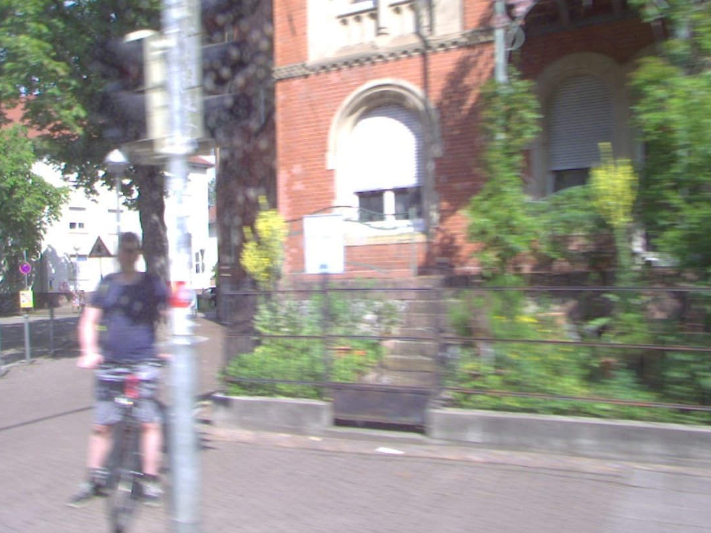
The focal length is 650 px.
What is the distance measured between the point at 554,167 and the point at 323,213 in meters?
4.09

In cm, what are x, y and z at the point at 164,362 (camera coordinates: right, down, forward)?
(-126, 60, 418)

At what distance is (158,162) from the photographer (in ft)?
12.7

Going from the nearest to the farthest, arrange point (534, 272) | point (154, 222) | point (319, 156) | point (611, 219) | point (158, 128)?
point (158, 128)
point (611, 219)
point (534, 272)
point (319, 156)
point (154, 222)

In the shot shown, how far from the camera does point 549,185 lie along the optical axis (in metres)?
11.1

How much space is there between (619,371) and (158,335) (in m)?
4.10

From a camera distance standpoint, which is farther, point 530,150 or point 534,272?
point 530,150

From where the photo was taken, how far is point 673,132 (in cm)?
793

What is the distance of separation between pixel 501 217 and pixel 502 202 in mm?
313

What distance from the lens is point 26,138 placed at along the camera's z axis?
9844 millimetres

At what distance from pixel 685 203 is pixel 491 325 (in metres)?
2.99

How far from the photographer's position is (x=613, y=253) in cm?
863

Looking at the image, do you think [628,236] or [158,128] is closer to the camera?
[158,128]

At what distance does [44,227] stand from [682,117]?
37.2 meters

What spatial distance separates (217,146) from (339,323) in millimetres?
5608

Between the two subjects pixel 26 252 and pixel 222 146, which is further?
pixel 26 252

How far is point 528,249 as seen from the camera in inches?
334

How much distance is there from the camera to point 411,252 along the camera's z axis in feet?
38.2

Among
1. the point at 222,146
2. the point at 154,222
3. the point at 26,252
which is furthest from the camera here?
the point at 26,252

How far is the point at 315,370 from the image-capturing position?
630 centimetres

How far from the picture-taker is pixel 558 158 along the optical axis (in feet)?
36.3

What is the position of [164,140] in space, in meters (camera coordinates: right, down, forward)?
(-1.09, -0.69, 3.68)

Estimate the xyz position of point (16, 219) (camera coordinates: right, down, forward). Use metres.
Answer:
(-19.40, -2.57, 36.03)
